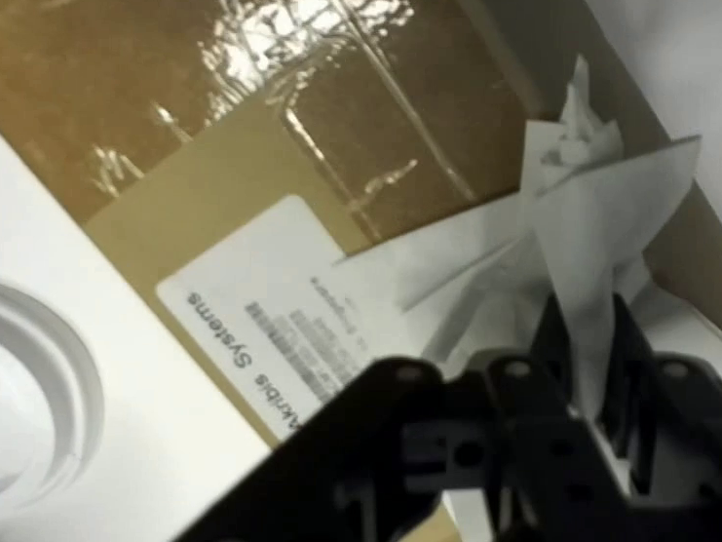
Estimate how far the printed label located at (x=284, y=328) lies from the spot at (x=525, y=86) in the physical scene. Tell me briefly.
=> 8.7 centimetres
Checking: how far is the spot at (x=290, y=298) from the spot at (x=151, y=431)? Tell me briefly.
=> ~10.6 centimetres
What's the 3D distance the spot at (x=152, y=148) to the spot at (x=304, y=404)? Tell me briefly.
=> approx 7.7 centimetres
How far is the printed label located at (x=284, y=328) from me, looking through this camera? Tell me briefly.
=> 19.1 centimetres, roughly.
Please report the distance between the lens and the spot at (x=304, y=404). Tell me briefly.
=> Close to 19.9 centimetres.
